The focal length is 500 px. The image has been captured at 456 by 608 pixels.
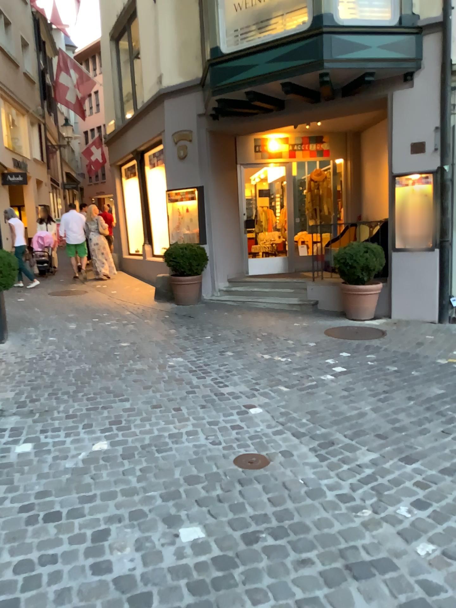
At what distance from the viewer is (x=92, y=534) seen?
2.19 metres

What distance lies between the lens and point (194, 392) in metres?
4.05

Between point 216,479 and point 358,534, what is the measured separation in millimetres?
804

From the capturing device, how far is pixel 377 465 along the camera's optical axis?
276cm

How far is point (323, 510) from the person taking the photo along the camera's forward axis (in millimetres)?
2336

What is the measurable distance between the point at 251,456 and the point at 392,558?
107cm

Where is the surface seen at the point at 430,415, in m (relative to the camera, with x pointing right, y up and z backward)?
(1.39, -0.81, -3.43)

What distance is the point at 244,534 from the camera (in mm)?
2168

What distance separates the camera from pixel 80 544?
6.97 feet

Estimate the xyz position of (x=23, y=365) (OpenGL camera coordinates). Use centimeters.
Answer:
(-196, -66, -484)

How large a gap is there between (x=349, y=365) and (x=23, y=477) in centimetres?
295

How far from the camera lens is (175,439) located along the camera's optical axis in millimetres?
3176

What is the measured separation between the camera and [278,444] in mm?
3082

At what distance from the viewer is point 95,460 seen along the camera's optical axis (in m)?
2.88

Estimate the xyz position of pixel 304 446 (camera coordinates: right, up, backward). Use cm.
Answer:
(46, -90, -303)

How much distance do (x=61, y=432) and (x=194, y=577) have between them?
1.68m
